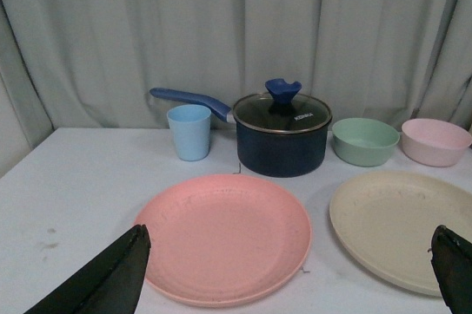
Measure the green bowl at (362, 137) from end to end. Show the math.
Physical span ≈ 11.2 cm
Edges: (333, 142), (397, 142)
Apparent span = 397 - 333 = 64 px
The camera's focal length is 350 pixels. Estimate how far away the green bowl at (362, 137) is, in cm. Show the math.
Depth = focal length × physical span / apparent span = 350 × 11.2 / 64 = 61.2 cm
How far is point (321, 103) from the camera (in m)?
0.61
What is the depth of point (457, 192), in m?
0.50
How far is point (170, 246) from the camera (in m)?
0.44
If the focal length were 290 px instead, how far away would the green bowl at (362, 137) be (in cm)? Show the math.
Depth = focal length × physical span / apparent span = 290 × 11.2 / 64 = 50.8 cm
